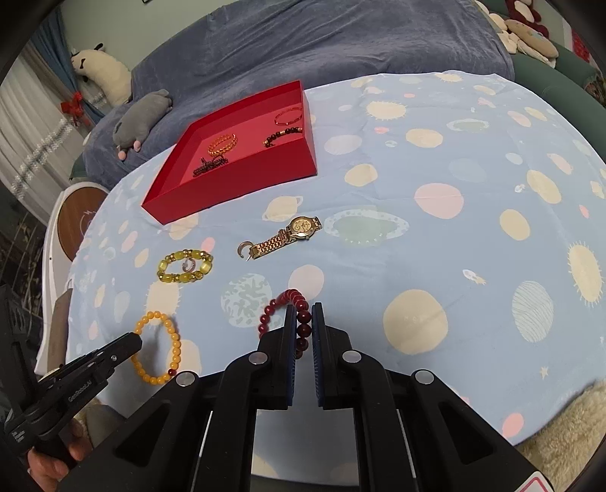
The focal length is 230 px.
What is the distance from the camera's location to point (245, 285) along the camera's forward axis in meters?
0.20

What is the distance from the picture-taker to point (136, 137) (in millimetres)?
857

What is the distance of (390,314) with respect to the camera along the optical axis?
0.15 m

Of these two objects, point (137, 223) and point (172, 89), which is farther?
point (172, 89)

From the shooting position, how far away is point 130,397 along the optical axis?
173 millimetres

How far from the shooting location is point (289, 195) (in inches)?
9.57

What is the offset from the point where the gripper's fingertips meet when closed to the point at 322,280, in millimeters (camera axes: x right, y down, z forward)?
(13, -17, 53)

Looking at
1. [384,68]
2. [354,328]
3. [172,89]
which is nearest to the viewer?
[354,328]

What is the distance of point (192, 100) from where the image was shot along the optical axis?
952mm

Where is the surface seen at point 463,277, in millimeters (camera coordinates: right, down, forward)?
(118, 17, 145)

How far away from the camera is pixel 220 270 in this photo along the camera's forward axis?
0.22m

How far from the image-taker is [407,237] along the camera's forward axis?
0.18 meters

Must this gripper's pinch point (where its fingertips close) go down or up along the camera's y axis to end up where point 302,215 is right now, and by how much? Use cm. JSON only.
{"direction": "up", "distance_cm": 7.4}

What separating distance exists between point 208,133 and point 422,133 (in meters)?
0.40

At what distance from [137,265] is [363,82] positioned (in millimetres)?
507

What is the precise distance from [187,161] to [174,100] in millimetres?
1180

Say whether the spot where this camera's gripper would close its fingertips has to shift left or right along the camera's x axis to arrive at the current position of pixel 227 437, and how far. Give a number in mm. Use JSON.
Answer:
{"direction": "left", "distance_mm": 20}

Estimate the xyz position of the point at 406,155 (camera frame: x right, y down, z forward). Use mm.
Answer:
(112, -109, 224)

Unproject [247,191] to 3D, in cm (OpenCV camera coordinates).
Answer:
(-6.6, -7.5, 26.3)

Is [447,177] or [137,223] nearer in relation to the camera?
[447,177]

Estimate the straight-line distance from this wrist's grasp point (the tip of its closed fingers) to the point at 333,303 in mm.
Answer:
45

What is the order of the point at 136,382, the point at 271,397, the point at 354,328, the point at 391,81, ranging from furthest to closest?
the point at 391,81
the point at 136,382
the point at 354,328
the point at 271,397

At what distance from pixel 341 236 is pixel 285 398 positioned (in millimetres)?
152

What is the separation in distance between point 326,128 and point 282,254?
0.20m

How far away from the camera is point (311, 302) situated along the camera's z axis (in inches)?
6.91

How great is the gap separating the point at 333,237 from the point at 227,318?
114 mm

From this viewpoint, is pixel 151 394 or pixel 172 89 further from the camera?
pixel 172 89
